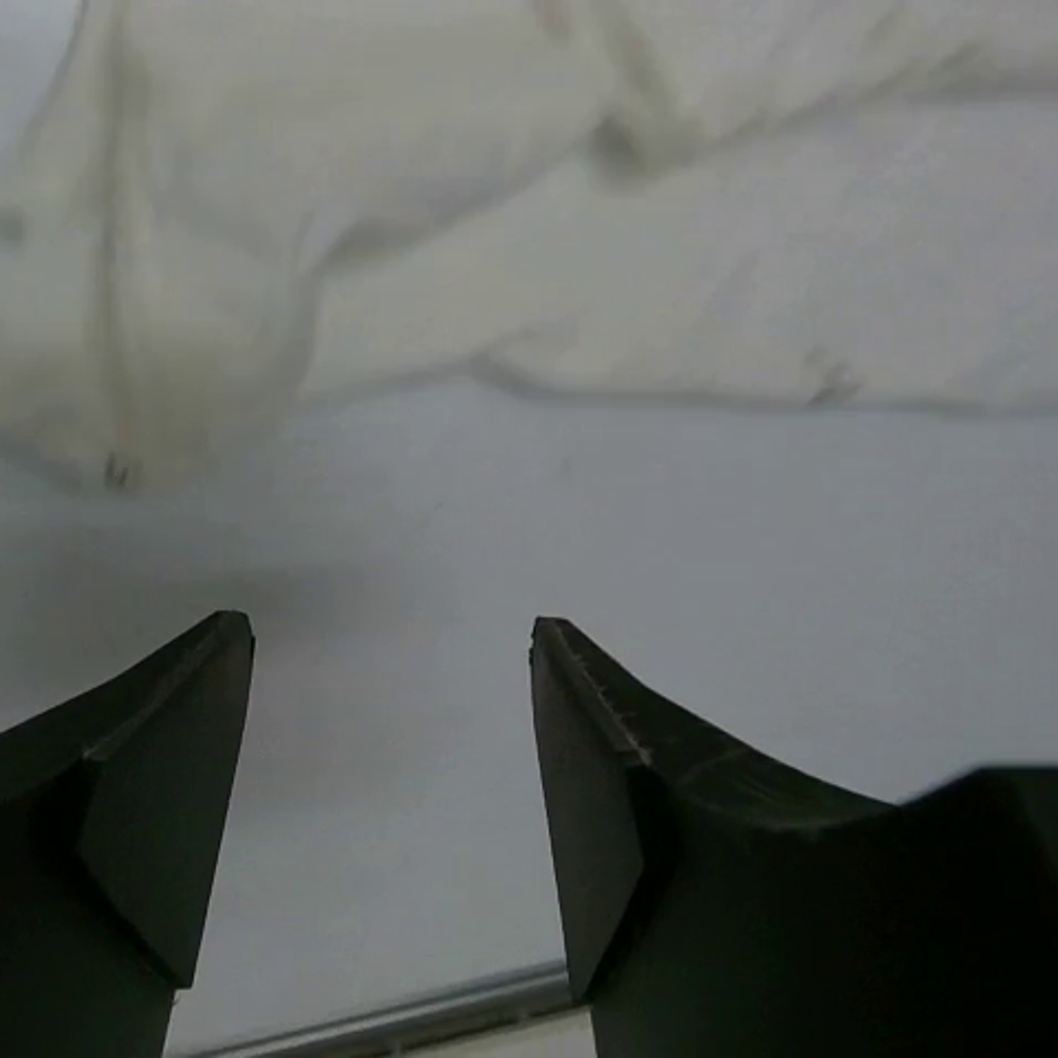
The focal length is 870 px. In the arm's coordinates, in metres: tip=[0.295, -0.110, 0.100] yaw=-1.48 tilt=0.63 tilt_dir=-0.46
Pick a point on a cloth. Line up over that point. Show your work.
Cloth: at (265, 203)
Going straight down, the gripper lands at: (277, 488)
Offset right in the image: about 0.001 m
Offset up in the image: about 0.070 m
Image right, in the arm's axes = (cos(yaw), sin(yaw)) = (cos(-1.48), sin(-1.48)) = (0.091, -0.996)
Image up, in the arm's axes = (-sin(yaw), cos(yaw)) = (0.996, 0.091)
Move = offset right * image right + offset up * image up = 0.001 * (0.091, -0.996) + 0.070 * (0.996, 0.091) = (0.070, 0.005) m
New position = tip + move = (0.295, -0.110) + (0.070, 0.005) = (0.365, -0.105) m
Length of the move = sqrt(0.070^2 + 0.005^2) = 0.070 m
Lined up before the move (within 0.02 m)? 0.070 >= 0.02, so no
